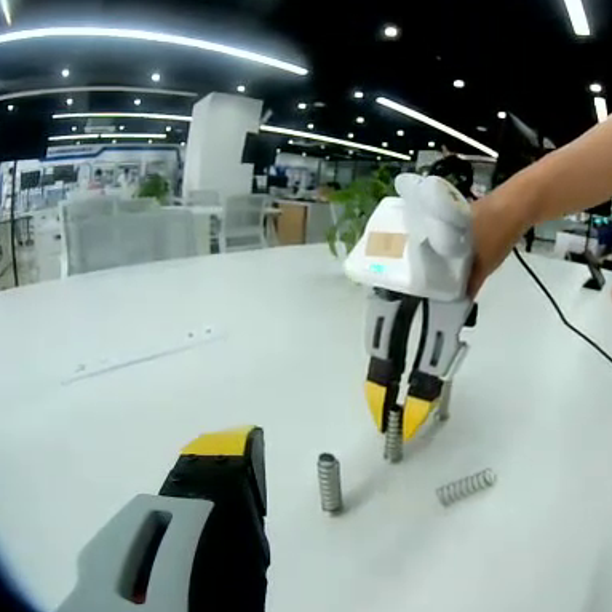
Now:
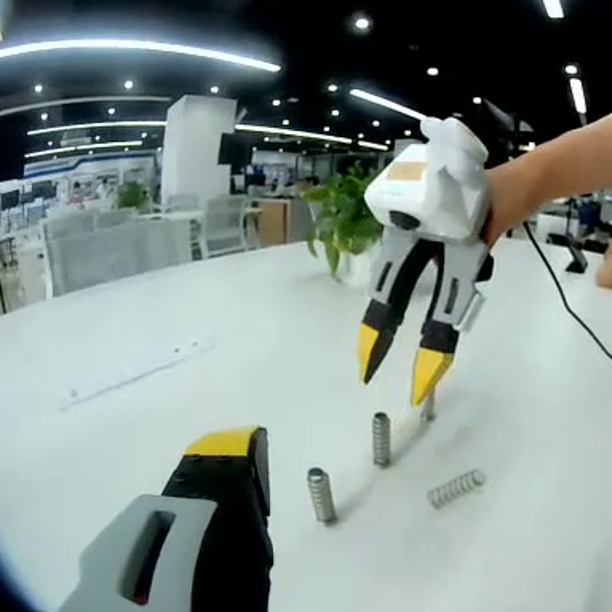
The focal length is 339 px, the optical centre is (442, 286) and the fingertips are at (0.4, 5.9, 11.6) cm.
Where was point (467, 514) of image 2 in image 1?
[474, 512]
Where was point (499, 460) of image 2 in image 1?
[508, 462]
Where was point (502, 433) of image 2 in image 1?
[513, 436]
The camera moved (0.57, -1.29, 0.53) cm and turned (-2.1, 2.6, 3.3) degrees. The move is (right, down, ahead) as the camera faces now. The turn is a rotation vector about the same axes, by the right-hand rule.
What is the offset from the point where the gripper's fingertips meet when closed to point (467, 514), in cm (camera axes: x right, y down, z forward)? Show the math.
In image 1: (474, 512)
Lens distortion: too large to triangulate
Depth: about 23.0 cm
Right of the camera: about 2.0 cm
Down from the camera: about 18.6 cm
From the fingertips = (right, down, depth) - fingertips = (2.0, 18.6, 23.0) - (0.4, 5.9, 11.6) = (1.6, 12.7, 11.4) cm
Between the fingers? no
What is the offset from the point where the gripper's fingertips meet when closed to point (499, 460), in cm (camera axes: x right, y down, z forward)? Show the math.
In image 1: (508, 462)
Lens distortion: large, but it has little effect on this depth
With the camera's turn undone = (508, 462) rotated by (2.1, -2.6, -3.3) degrees = (501, 442)
Disparity in y = 442 - 460 = -18 px
Pixels from centre = 442 - 286 = 156 px
Depth = (focal length * move down - pixels from centre * move ahead) / disparity = (339 * (-1.29) - 156 * 0.53) / (-18) = (-437.31 - 82.68) / (-18) = -519.99 / (-18) = 28.9 cm
Right of the camera: about 5.4 cm
Down from the camera: about 16.6 cm
From the fingertips = (right, down, depth) - fingertips = (5.4, 16.6, 28.9) - (0.4, 5.9, 11.6) = (5.0, 10.7, 17.3) cm
Between the fingers? no
